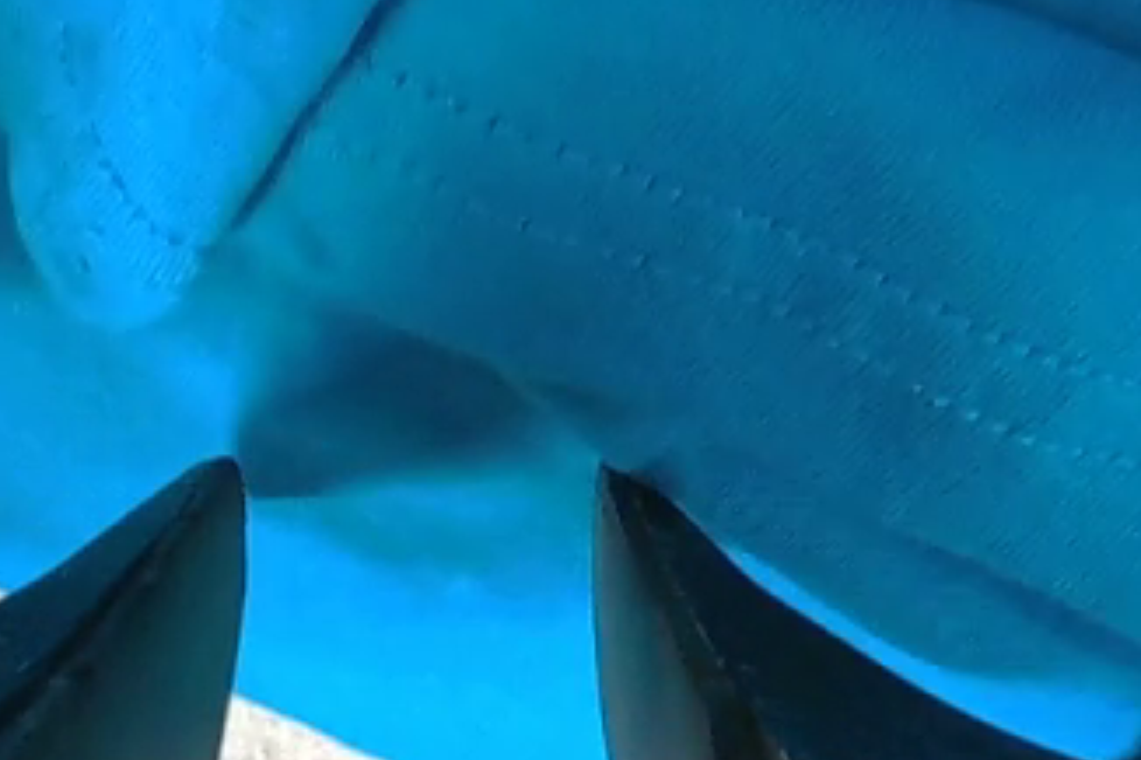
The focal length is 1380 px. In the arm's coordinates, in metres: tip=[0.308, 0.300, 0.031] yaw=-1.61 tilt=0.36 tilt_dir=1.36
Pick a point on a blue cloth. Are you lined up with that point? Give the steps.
Blue cloth: at (841, 12)
Spot straight below the gripper: (413, 493)
Gap right in the picture ≈ 0.033 m
Gap up in the picture ≈ 0.070 m
Picture right, in the arm's axes = (cos(yaw), sin(yaw)) = (cos(-1.61), sin(-1.61)) = (-0.039, -0.999)
Picture up, in the arm's axes = (-sin(yaw), cos(yaw)) = (0.999, -0.039)
Move = gap right × picture right + gap up × picture up = 0.033 × (-0.039, -0.999) + 0.070 × (0.999, -0.039) = (0.069, -0.036) m
New position = tip + move = (0.308, 0.300) + (0.069, -0.036) = (0.377, 0.264) m
Distance to move = √(0.069² + (-0.036)²) = 0.078 m
Lined up (within 0.02 m)? 0.078 ≥ 0.02, so no
